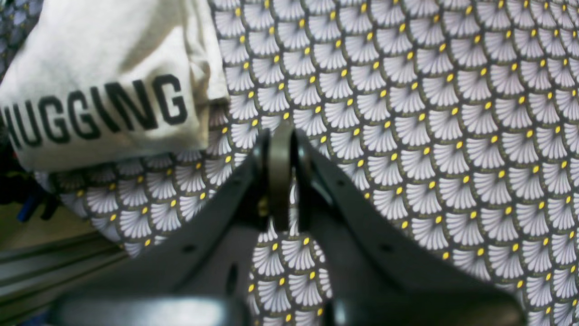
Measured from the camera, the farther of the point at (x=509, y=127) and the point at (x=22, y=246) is the point at (x=22, y=246).
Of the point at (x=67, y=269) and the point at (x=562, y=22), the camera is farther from the point at (x=67, y=269).
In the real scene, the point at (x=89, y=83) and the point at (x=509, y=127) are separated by 32.5 cm, point to point.
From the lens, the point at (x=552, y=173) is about 19.2 cm away.
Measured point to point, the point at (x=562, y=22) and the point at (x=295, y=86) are 22.4 cm apart.
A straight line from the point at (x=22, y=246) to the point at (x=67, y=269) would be 5.1 cm long.
